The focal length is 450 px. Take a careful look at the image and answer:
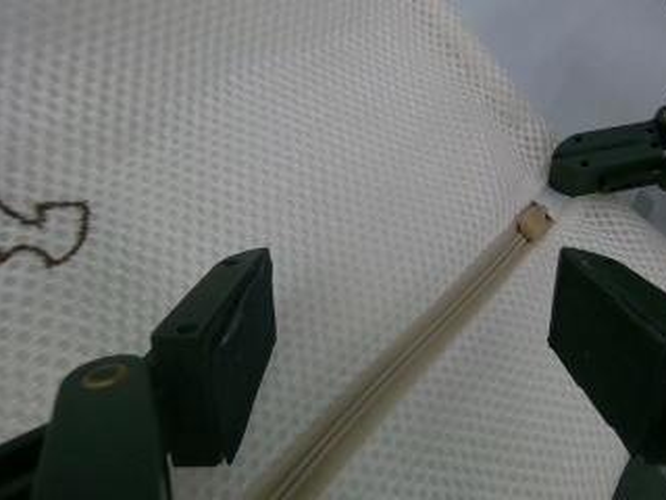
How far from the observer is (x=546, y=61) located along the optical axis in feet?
0.777

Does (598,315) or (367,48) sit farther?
(367,48)

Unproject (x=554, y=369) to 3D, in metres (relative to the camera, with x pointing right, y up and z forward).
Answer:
(0.076, -0.041, 0.149)

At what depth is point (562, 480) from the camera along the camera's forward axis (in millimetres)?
135

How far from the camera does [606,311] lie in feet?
0.249

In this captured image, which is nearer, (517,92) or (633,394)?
(633,394)

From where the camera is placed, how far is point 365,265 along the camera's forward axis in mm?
155

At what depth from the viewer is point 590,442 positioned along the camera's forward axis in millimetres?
141

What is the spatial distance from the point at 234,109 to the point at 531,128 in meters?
0.125

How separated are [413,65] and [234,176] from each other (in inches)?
3.93

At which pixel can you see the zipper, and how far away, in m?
(419, 344), 0.144 m

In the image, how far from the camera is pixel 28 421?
97mm

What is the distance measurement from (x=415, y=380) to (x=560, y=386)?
0.174 ft

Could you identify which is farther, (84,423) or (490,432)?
(490,432)

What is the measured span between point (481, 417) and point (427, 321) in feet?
0.112

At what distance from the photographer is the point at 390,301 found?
150 mm

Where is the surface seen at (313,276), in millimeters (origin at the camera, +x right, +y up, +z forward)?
(-6, -9, 149)

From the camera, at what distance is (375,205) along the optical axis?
166mm
